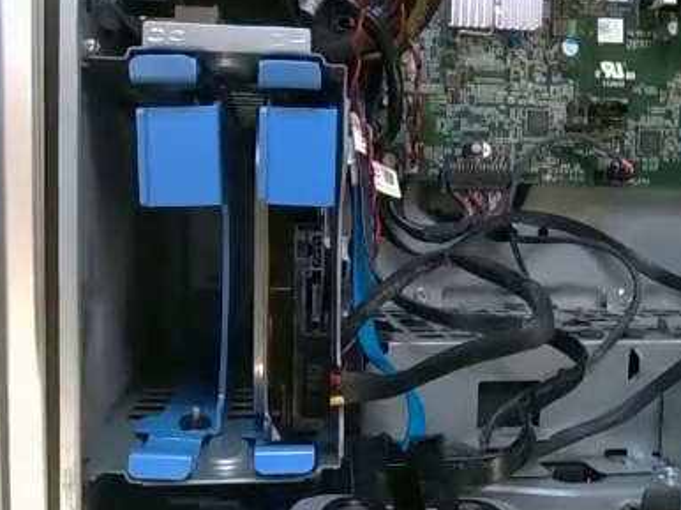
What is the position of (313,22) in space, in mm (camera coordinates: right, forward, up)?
(-12, 294, 98)

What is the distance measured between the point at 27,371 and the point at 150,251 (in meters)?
0.096

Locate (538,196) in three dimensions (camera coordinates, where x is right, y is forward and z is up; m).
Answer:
(0.099, 0.350, 0.029)

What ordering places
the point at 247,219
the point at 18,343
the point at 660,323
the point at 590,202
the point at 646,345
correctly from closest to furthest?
the point at 247,219 → the point at 646,345 → the point at 660,323 → the point at 18,343 → the point at 590,202

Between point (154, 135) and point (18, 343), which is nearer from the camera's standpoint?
point (154, 135)

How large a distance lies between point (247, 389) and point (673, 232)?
0.246m

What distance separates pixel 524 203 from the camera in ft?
1.146

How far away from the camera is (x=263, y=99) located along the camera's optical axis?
7.64 inches

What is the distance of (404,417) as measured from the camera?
25.1 cm

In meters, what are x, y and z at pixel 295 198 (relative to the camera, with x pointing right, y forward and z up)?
(-0.012, 0.190, 0.015)

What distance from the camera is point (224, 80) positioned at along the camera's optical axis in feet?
0.644

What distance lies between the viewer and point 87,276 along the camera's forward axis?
0.187m

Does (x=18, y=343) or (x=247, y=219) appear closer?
(x=247, y=219)

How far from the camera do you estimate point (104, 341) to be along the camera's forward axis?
0.219m

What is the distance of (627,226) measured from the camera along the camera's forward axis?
360mm

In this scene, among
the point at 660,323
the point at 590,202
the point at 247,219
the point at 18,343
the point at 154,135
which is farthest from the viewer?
the point at 590,202

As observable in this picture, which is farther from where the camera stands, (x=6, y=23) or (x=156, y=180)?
(x=6, y=23)

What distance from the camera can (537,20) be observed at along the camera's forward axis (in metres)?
0.328

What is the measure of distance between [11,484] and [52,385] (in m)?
0.190

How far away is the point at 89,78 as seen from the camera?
17.9 cm

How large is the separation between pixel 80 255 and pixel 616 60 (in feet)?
0.905

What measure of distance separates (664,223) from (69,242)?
0.302 metres

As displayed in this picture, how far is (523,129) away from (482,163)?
0.086ft
